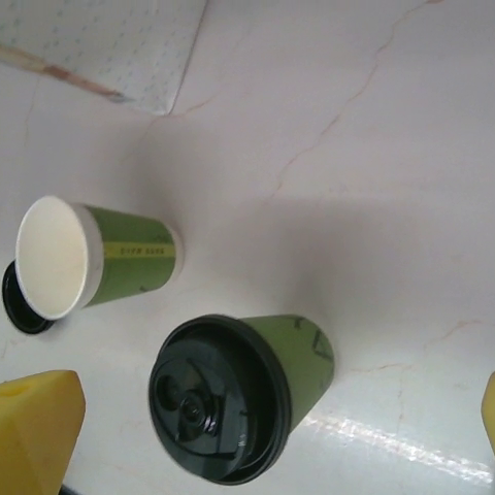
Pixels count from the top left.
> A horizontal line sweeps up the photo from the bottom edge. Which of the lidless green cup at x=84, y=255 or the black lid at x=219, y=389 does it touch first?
The black lid
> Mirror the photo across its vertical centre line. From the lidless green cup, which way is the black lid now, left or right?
Left
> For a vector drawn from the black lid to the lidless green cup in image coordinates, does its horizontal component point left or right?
Left
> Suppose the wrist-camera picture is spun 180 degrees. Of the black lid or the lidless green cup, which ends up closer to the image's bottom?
The lidless green cup
